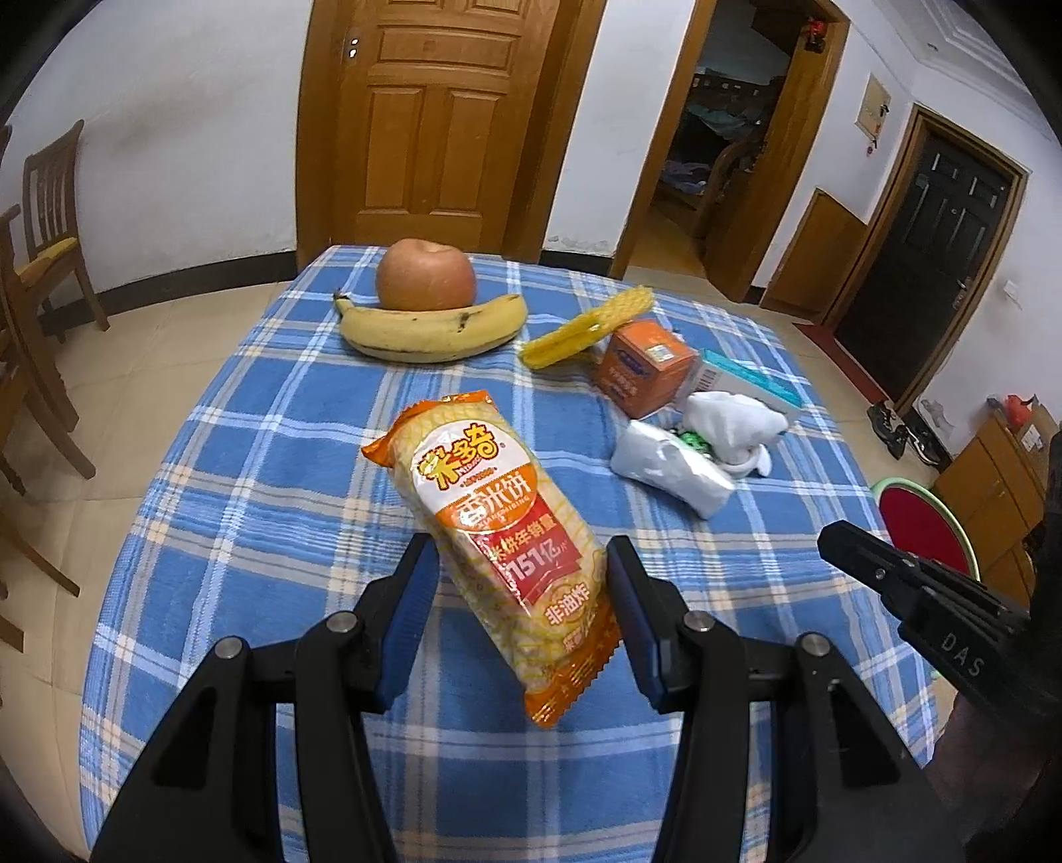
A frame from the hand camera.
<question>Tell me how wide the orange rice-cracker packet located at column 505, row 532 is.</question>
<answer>Around 4.2 centimetres, I'd say.</answer>
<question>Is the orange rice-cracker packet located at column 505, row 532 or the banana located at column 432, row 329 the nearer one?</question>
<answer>The orange rice-cracker packet is closest.</answer>
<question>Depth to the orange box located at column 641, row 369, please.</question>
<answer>24.6 centimetres, roughly.</answer>
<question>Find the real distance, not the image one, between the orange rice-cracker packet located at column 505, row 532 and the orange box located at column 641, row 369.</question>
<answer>About 17.3 centimetres.</answer>
